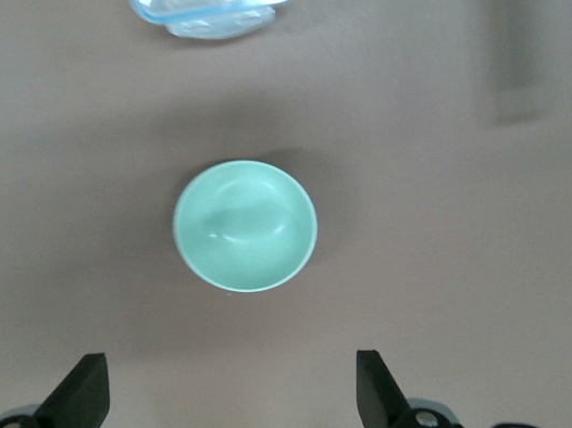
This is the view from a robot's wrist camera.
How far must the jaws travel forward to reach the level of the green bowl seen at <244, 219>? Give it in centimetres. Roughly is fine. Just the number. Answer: 28
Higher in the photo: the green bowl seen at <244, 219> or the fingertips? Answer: the green bowl seen at <244, 219>
